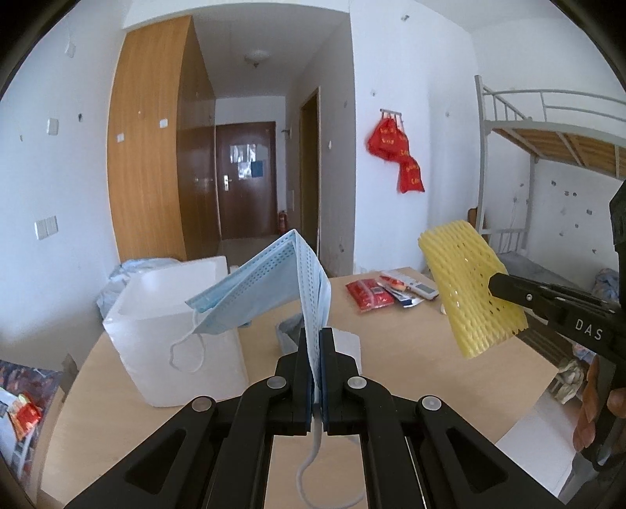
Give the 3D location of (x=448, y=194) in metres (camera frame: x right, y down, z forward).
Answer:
(1.261, -0.730, 1.919)

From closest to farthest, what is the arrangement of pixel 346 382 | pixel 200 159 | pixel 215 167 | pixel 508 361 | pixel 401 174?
pixel 346 382 → pixel 508 361 → pixel 401 174 → pixel 200 159 → pixel 215 167

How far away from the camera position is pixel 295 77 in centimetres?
254.3

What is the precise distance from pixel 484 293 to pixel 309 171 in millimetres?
3001

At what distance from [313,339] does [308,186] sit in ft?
10.004

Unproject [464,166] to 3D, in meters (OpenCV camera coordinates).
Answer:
(1.477, -1.035, 1.864)

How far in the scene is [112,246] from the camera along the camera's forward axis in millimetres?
1297

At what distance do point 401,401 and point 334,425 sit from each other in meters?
0.025

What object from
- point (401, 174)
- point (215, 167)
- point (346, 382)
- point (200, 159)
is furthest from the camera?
point (215, 167)

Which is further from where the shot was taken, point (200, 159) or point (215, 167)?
point (215, 167)

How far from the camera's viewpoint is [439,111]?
1.581 metres

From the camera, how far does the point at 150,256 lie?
1.490m

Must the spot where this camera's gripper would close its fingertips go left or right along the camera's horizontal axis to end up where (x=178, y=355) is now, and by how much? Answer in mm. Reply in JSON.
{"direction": "left", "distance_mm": 165}

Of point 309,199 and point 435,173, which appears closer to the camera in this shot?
point 435,173

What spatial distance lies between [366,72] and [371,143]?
625 millimetres

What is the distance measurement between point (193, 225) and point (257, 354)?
1.821 m

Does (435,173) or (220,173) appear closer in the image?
(435,173)

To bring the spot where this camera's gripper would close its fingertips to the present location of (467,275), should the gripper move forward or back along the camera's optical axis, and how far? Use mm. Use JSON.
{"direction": "forward", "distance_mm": 31}

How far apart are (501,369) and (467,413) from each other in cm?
14.0

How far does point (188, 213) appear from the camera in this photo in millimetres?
1691

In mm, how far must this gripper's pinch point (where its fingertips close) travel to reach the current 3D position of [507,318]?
149

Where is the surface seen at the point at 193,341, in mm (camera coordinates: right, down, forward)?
(-141, 81, 250)

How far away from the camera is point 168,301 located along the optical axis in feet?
1.241

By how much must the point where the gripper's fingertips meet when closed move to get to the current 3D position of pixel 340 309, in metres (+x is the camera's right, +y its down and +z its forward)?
(0.061, 0.049, 0.410)

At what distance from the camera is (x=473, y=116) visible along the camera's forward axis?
1676 millimetres

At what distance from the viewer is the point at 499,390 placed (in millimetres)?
275

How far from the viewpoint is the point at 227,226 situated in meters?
3.927
